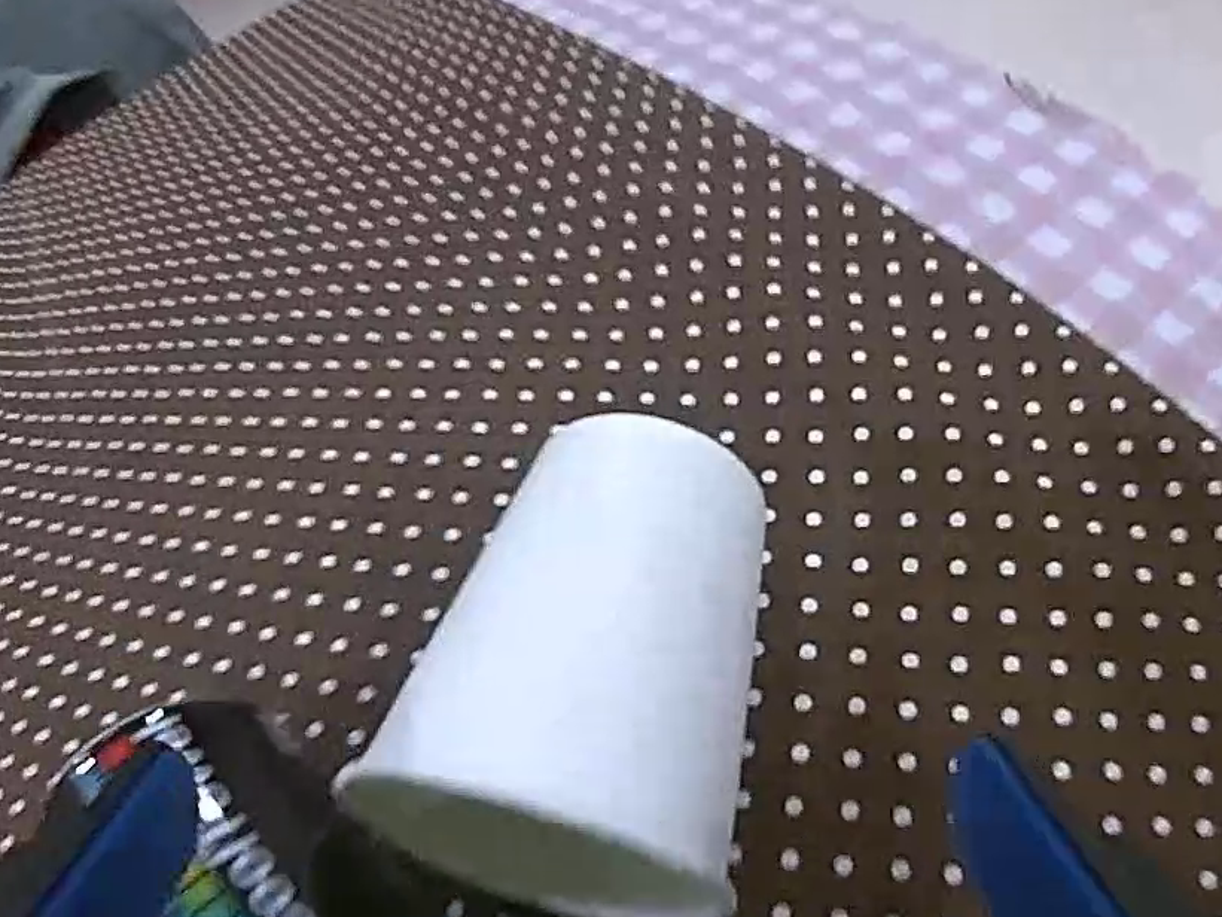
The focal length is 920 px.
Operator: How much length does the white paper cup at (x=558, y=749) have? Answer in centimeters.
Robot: 9.6 cm
